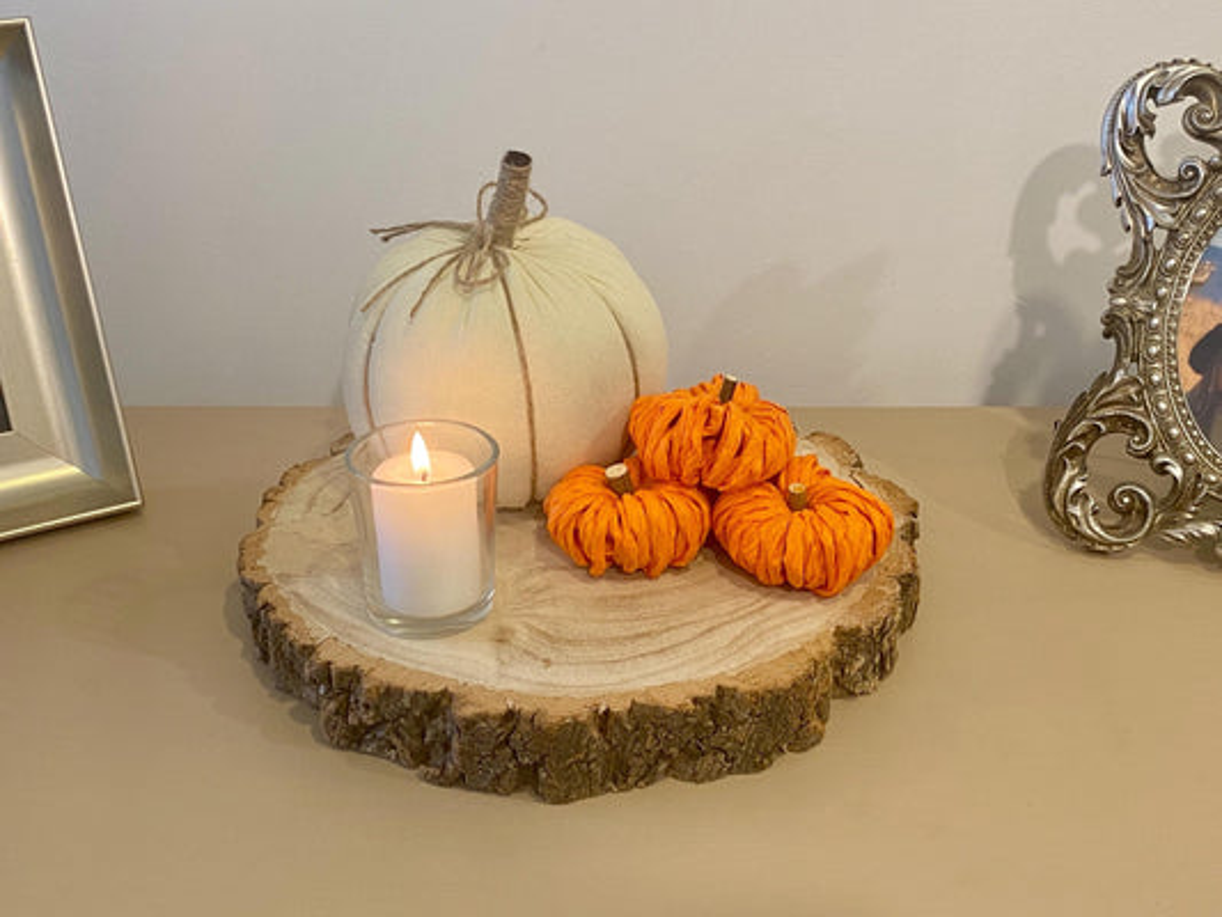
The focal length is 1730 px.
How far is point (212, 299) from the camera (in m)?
0.91
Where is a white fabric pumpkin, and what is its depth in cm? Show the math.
Position in the image: (510, 347)
Endpoints: (349, 333), (666, 361)
Size in the image = √((666 - 349)² + (361 - 333)²) = 318 px
True size ≈ 13.0 cm
Distance = focal length × true size / size in the image = 1730 × 13.0 / 318 = 70.7 cm
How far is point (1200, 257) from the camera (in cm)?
73.3
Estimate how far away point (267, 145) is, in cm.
85.8
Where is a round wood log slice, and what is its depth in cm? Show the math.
Position in the image: (569, 654)
Endpoints: (257, 640), (890, 663)
Size in the image = √((890 - 257)² + (663 - 640)²) = 633 px
True size ≈ 23.7 cm
Distance = focal length × true size / size in the image = 1730 × 23.7 / 633 = 64.8 cm
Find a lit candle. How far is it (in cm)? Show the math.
Position in the image: (427, 530)
Endpoints: (418, 434), (434, 615)
Size in the image = √((434 - 418)² + (615 - 434)²) = 182 px
True size ≈ 6.9 cm
Distance = focal length × true size / size in the image = 1730 × 6.9 / 182 = 65.6 cm
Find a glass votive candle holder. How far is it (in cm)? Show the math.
Position in the image: (425, 523)
Endpoints: (420, 420), (432, 636)
Size in the image = √((432 - 420)² + (636 - 420)²) = 216 px
True size ≈ 8.2 cm
Distance = focal length × true size / size in the image = 1730 × 8.2 / 216 = 65.7 cm
